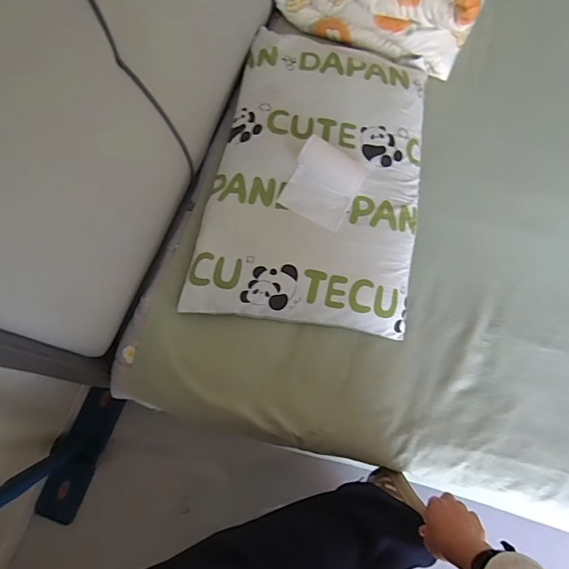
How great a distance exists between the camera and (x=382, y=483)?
0.700m

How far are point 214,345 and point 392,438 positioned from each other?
353mm

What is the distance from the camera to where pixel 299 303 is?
746 mm

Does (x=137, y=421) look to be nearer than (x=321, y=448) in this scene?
No

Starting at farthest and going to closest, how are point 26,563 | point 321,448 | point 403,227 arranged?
point 26,563 > point 403,227 > point 321,448

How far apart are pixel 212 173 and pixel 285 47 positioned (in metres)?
0.337

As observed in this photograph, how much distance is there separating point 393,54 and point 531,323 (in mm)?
676

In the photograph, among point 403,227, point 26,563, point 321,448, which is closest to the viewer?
point 321,448

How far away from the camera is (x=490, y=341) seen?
2.547ft

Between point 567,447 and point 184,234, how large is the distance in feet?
2.595

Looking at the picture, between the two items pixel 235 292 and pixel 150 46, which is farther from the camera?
pixel 150 46

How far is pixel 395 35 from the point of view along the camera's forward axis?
3.032 ft

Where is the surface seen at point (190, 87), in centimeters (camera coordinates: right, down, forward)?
(-20.1, -42.1, 86.9)

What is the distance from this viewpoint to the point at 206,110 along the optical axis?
0.888 m

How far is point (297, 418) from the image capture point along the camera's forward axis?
28.60 inches

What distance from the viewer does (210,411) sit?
2.371 feet

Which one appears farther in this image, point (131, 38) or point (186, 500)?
point (186, 500)

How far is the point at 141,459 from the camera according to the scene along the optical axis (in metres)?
1.119

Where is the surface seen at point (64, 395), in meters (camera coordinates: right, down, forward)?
(-0.604, 0.306, 1.120)

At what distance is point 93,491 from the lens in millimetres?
1105

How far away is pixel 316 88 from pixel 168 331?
590 mm

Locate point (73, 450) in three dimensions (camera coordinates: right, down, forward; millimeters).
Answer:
(-573, 452, 1108)

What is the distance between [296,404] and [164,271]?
349mm
